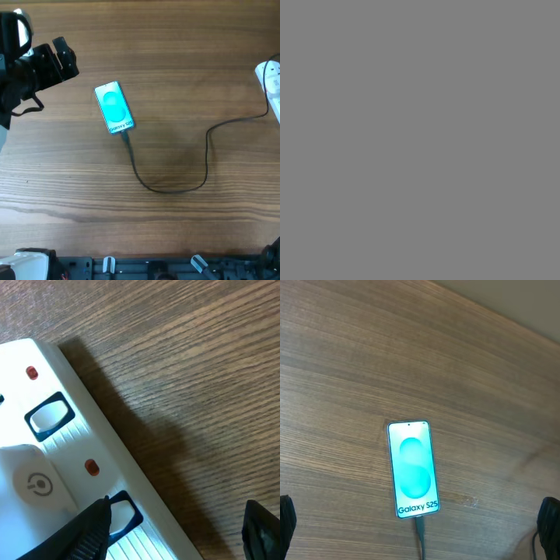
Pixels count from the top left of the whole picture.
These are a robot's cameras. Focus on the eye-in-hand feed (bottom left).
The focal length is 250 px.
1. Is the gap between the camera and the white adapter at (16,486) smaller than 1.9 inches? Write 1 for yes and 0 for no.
0
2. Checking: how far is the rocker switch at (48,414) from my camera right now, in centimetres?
12.2 centimetres
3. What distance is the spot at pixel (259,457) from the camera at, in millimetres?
99 millimetres
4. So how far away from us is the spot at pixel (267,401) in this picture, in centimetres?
9.7 centimetres
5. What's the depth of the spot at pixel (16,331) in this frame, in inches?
6.3 inches
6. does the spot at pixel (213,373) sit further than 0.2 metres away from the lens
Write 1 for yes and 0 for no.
0
